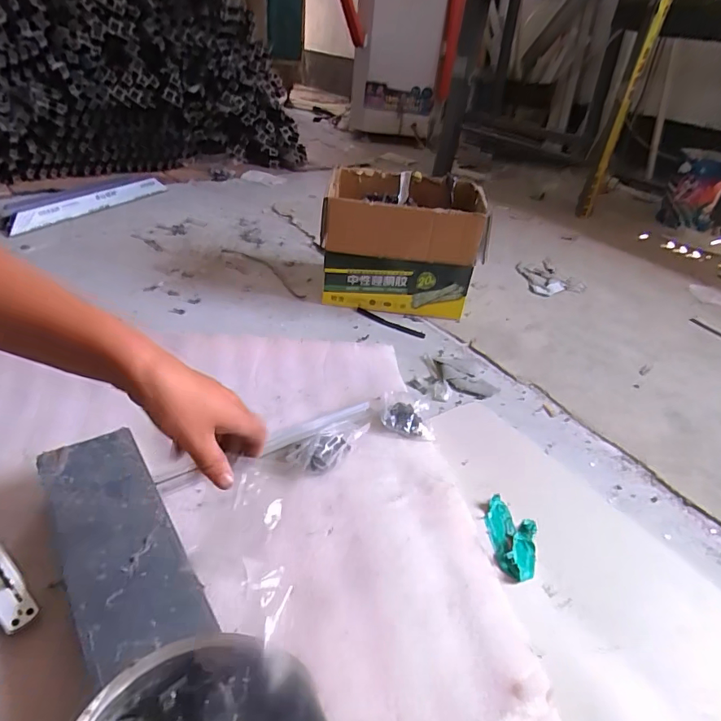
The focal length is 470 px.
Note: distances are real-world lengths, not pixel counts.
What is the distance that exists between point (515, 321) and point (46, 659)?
0.97 m

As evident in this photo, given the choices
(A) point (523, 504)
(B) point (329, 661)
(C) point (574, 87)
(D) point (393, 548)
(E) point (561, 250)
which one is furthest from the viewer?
(C) point (574, 87)

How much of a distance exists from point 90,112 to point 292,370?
4.077 feet

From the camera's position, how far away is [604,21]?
2154mm

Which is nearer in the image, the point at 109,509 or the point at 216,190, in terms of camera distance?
the point at 109,509

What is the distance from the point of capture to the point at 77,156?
1.59 meters

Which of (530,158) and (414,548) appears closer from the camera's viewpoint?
(414,548)

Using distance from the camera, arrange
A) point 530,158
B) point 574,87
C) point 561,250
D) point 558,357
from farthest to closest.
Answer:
point 574,87 > point 530,158 > point 561,250 > point 558,357

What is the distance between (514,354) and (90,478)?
30.09 inches

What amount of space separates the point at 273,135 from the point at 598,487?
5.767ft

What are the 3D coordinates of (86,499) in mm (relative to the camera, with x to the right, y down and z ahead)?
(-293, 148, 501)

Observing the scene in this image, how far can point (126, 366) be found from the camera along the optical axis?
33.3 centimetres

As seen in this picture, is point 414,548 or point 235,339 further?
point 235,339

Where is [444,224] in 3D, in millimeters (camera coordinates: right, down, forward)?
(161, -261, 896)

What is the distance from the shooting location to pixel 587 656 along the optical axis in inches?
19.01

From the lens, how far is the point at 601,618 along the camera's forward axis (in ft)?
1.71

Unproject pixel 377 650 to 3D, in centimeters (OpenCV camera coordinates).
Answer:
(1.7, 28.9, 46.7)

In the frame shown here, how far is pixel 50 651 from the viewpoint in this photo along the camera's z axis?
43.9cm

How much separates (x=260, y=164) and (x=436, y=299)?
129.3 centimetres

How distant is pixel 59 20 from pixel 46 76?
160 millimetres

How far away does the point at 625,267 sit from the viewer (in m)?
1.41

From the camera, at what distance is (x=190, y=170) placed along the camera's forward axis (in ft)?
5.93

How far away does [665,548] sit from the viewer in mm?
614
